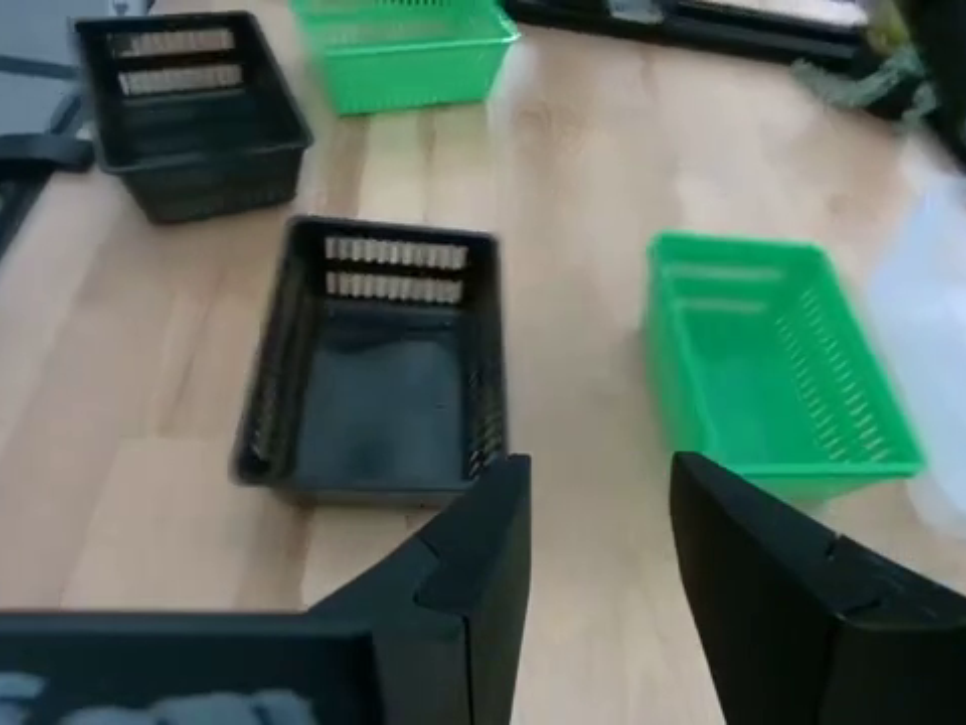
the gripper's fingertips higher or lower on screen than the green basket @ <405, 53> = lower
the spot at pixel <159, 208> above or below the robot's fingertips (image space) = above
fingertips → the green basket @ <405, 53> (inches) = 16.6
